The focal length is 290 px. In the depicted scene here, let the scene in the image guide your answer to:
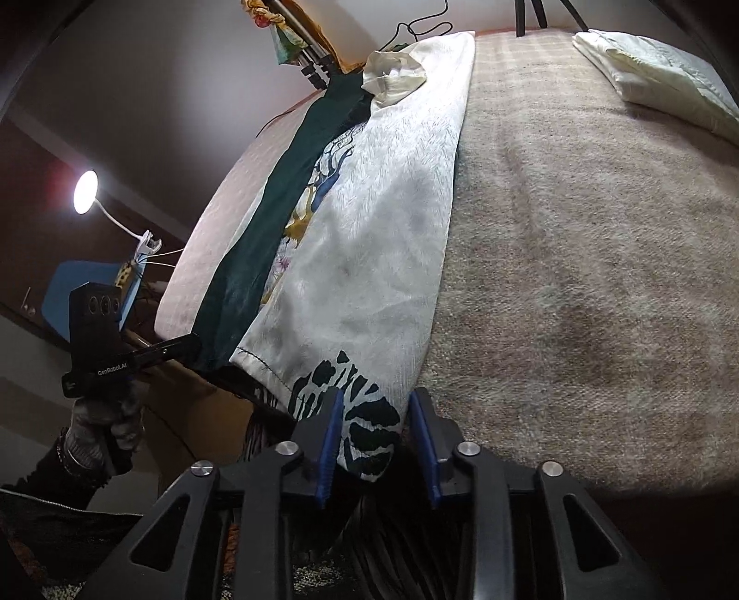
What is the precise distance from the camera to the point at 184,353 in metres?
0.227

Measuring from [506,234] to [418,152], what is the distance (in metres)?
0.093

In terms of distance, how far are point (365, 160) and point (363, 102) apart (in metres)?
0.125

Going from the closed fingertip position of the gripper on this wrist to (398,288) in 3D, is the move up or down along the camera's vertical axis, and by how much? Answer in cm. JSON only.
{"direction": "up", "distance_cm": 5.1}

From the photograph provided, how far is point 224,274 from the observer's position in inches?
10.69

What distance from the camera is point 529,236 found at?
0.390 ft

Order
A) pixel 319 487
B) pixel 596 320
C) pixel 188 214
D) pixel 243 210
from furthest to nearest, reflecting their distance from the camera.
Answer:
pixel 188 214
pixel 243 210
pixel 596 320
pixel 319 487

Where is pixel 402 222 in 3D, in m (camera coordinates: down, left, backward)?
(-0.054, -0.019, -0.157)

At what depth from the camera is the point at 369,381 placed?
0.130 metres

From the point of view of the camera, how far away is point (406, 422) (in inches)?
4.64

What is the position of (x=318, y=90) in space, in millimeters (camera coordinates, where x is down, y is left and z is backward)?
(-508, 116, -483)

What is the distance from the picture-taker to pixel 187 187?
106.5cm

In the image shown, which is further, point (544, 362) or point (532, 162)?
point (532, 162)

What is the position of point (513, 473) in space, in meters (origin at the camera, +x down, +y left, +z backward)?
(0.047, -0.043, -0.067)

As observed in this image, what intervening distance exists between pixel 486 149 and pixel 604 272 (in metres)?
0.115

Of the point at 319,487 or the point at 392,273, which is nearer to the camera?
the point at 319,487

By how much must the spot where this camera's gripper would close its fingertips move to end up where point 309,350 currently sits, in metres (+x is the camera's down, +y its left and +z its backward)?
(-0.017, 0.035, -0.029)

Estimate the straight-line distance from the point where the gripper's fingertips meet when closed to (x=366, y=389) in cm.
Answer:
0.4

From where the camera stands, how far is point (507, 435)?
9.5cm

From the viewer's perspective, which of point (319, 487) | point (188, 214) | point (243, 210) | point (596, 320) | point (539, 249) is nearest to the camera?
point (319, 487)

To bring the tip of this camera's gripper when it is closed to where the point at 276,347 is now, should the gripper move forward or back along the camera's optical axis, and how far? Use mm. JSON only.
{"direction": "forward", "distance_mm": 43}

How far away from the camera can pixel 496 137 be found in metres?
0.155

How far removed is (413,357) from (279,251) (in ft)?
0.520

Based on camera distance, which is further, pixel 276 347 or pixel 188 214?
pixel 188 214

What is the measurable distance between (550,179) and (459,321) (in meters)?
0.098

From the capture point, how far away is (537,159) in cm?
13.0

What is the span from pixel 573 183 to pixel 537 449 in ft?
0.439
